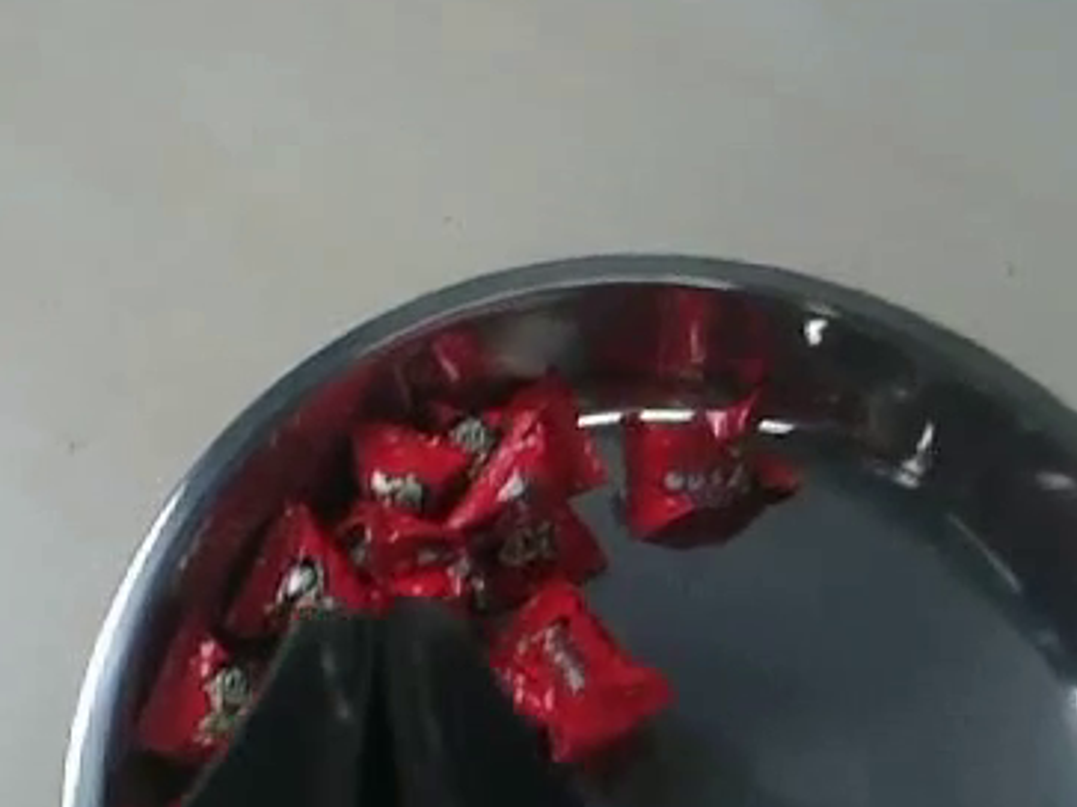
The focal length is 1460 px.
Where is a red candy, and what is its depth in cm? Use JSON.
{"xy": [562, 672], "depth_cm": 30.2}
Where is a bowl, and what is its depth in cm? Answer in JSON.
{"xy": [977, 746], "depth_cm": 30.6}
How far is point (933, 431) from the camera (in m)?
0.329
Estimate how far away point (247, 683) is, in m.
0.305
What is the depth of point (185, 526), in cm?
30.9
